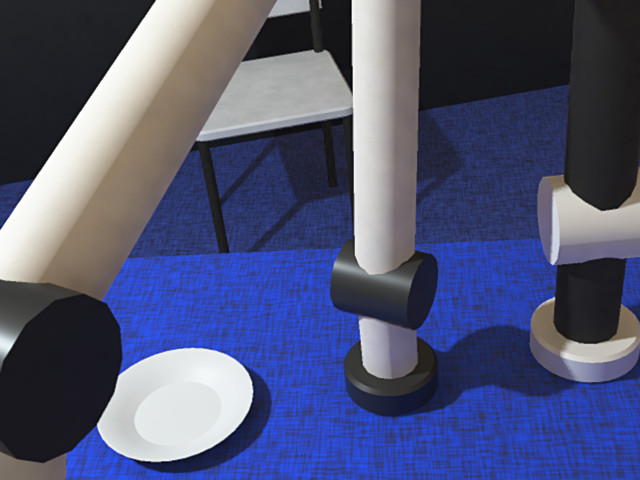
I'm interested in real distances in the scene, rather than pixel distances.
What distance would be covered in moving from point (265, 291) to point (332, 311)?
98mm

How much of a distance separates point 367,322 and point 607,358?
25.0 centimetres

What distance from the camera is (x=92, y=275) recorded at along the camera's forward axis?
40.1 centimetres

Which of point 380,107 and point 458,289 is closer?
point 380,107

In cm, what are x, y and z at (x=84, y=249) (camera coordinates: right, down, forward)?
(-10.8, 0.4, 39.7)

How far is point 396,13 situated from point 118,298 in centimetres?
57.4

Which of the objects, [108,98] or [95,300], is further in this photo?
[108,98]

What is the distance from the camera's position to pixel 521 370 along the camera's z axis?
925 millimetres

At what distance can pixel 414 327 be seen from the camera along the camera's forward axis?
0.831 meters

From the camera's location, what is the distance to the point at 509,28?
306.4 centimetres

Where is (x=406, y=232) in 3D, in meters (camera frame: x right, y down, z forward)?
(0.080, -0.007, 0.801)

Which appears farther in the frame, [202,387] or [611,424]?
[202,387]

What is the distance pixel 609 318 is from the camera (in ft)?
2.891

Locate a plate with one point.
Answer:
(176, 404)

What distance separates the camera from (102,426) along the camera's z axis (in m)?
0.889

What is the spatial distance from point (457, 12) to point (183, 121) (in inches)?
106.60

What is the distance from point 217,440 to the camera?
2.809 feet

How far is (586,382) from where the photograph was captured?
90.1 cm
